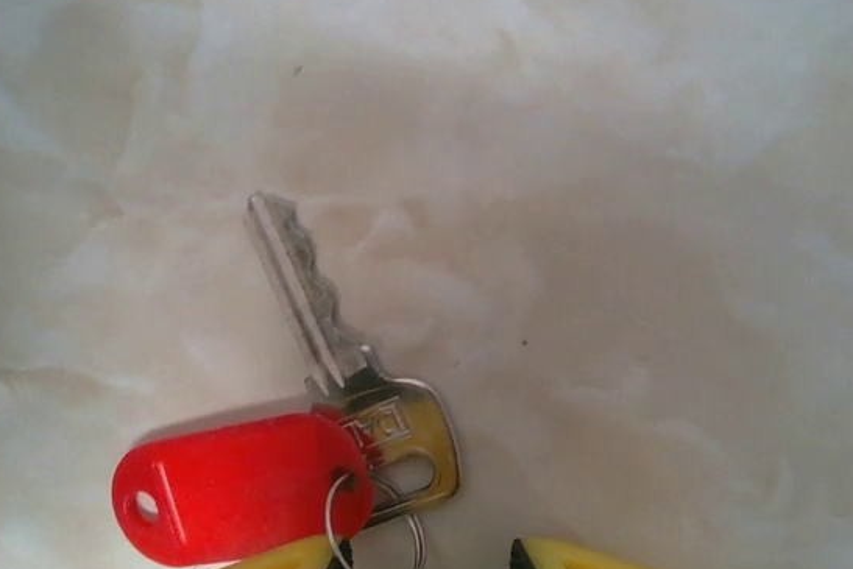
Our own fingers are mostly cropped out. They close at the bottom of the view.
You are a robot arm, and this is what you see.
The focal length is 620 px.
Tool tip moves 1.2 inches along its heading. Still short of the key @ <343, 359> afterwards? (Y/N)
N.

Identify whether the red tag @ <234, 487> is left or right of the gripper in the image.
Left.

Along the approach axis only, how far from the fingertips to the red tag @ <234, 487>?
0.9 centimeters.

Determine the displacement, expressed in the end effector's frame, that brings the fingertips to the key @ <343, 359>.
1.4 centimeters to the left, 2.8 centimeters up and 1.5 centimeters forward.

